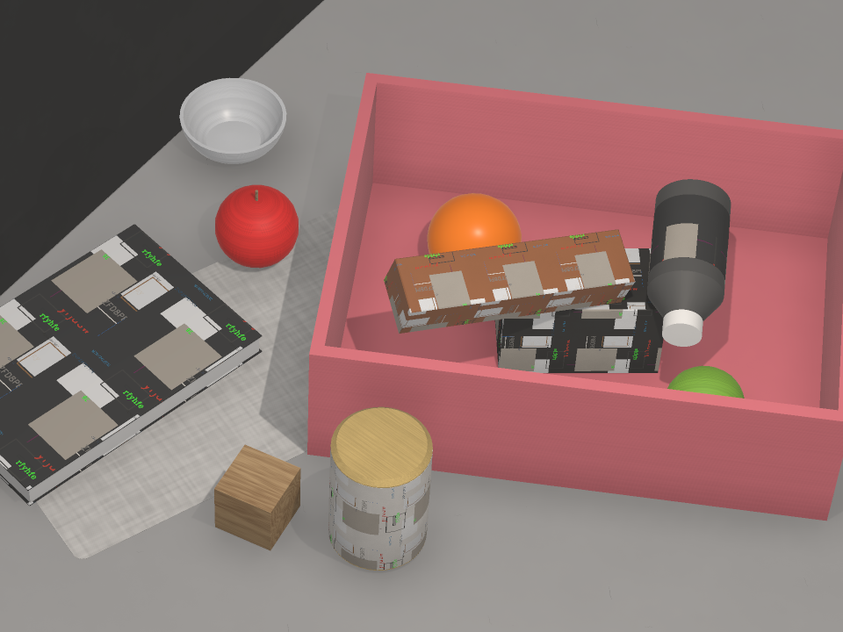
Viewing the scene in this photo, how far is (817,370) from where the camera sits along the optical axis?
7.409 feet

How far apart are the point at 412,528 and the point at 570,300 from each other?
0.721 feet

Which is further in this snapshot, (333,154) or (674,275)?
(333,154)

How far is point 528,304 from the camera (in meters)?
2.148

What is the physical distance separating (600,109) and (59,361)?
1.554 ft

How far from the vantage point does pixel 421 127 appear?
7.597ft

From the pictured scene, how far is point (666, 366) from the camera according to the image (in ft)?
7.398

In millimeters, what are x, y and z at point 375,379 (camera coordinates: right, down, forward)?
(-34, 47, 2107)

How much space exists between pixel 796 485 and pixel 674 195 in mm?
243

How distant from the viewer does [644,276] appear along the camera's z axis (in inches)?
87.16

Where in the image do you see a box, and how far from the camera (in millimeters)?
(508, 281), 2135 millimeters

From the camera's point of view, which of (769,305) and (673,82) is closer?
(769,305)

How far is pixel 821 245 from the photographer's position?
7.701ft

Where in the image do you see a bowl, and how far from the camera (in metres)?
[233,119], 2.411 metres

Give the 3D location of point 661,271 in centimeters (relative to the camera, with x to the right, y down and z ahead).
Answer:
(18.2, -3.4, 215.4)

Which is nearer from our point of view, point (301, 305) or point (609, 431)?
point (609, 431)

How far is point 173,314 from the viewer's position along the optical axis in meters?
2.246

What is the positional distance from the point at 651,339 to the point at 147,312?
0.397m

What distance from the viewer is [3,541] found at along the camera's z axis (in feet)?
6.958
